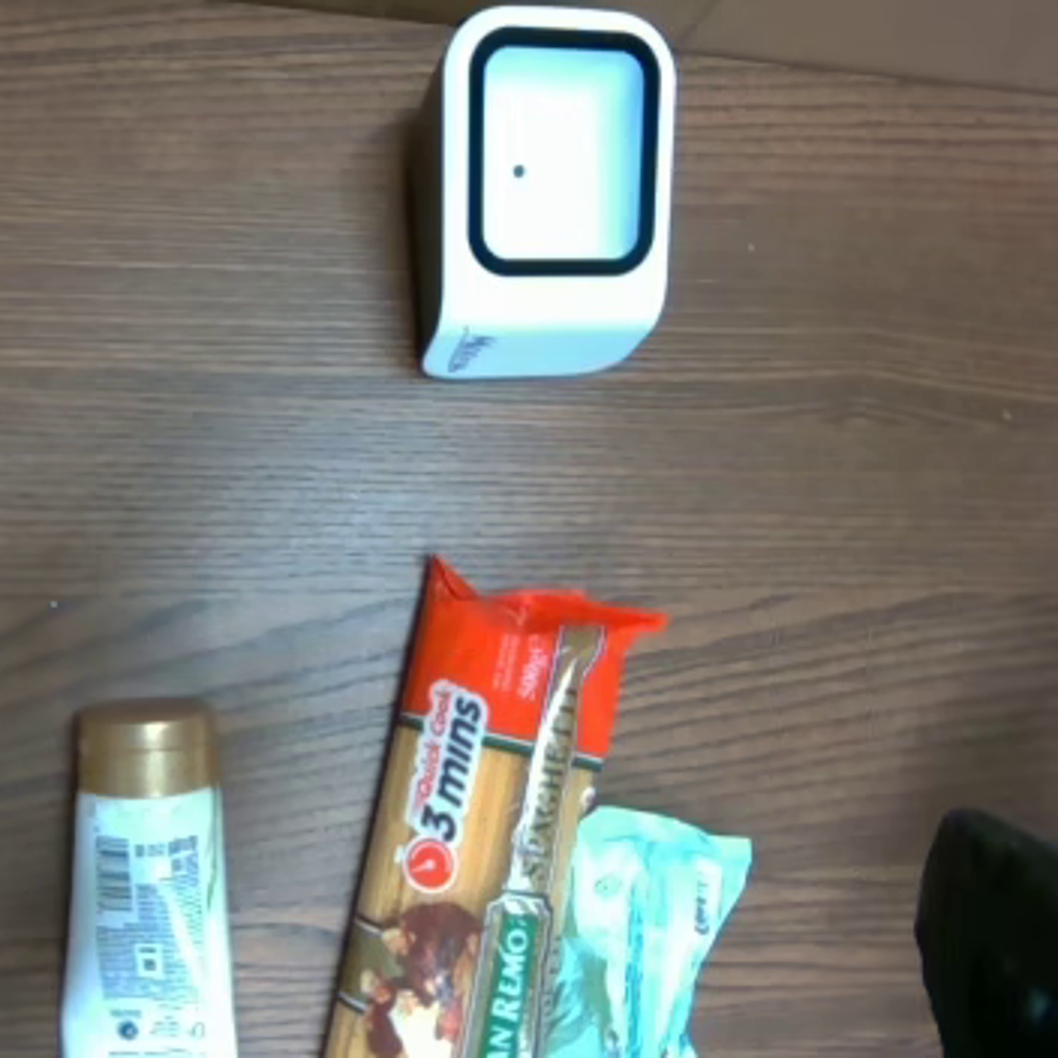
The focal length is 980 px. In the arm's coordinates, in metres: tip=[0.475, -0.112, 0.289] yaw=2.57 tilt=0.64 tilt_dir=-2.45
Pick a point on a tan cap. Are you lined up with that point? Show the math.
Tan cap: at (148, 740)
Going straight down, the gripper lands at: (217, 714)
Gap right in the picture ≈ -0.025 m
Gap up in the picture ≈ -0.007 m
Picture right, in the arm's axes = (cos(yaw), sin(yaw)) = (cos(2.57), sin(2.57)) = (-0.841, 0.541)
Picture up, in the arm's axes = (-sin(yaw), cos(yaw)) = (-0.541, -0.841)
Move = gap right × picture right + gap up × picture up = -0.025 × (-0.841, 0.541) + (-0.007) × (-0.541, -0.841) = (0.025, -0.008) m
Goal = tip + move = (0.475, -0.112) + (0.025, -0.008) = (0.500, -0.120) m
Length of the move = √(0.025² + (-0.008)²) = 0.026 m
Lined up (within 0.02 m)? 0.026 ≥ 0.02, so no
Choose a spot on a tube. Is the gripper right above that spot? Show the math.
Tube: at (148, 948)
Going straight down, the gripper lands at: (217, 714)
Gap right in the picture ≈ -0.023 m
Gap up in the picture ≈ -0.077 m
Picture right, in the arm's axes = (cos(yaw), sin(yaw)) = (cos(2.57), sin(2.57)) = (-0.841, 0.541)
Picture up, in the arm's axes = (-sin(yaw), cos(yaw)) = (-0.541, -0.841)
Move = gap right × picture right + gap up × picture up = -0.023 × (-0.841, 0.541) + (-0.077) × (-0.541, -0.841) = (0.061, 0.052) m
Goal = tip + move = (0.475, -0.112) + (0.061, 0.052) = (0.536, -0.060) m
Length of the move = √(0.061² + 0.052²) = 0.080 m
Lined up (within 0.02 m)? 0.080 ≥ 0.02, so no
